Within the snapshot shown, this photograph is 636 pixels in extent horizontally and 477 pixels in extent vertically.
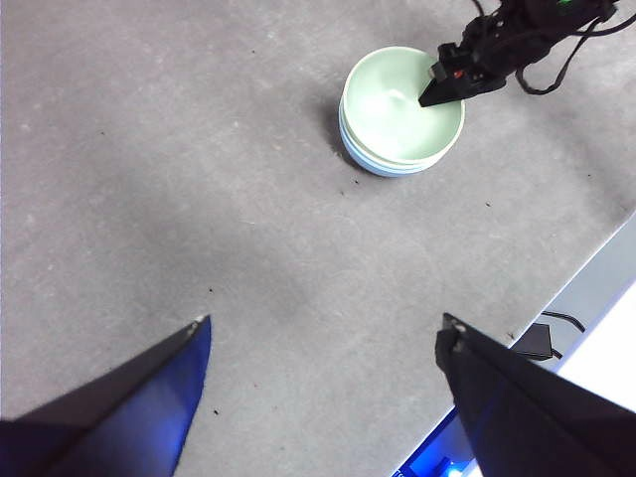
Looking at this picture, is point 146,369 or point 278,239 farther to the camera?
point 278,239

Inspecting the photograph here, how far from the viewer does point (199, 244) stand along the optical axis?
50.2 cm

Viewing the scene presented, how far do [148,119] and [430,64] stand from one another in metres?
0.347

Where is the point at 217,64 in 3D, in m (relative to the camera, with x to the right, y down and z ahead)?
(-0.146, -0.237, 0.611)

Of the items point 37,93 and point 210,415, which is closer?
point 210,415

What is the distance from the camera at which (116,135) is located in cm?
54.7

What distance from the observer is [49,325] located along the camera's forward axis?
45.0 cm

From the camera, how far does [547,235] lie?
56.2 cm

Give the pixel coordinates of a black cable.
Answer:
(566, 318)

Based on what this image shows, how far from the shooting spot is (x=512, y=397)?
91 mm

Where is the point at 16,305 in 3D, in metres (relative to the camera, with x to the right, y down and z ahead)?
(-0.309, 0.066, 0.454)

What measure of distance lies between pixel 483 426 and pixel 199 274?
0.421 m

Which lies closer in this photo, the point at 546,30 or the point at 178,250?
the point at 546,30

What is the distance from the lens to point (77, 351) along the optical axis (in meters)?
0.443

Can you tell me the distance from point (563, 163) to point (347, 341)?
0.390 m

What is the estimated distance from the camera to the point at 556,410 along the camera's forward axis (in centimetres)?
8.0

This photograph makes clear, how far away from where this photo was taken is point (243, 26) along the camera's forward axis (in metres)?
0.645

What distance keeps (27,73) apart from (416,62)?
1.587 feet
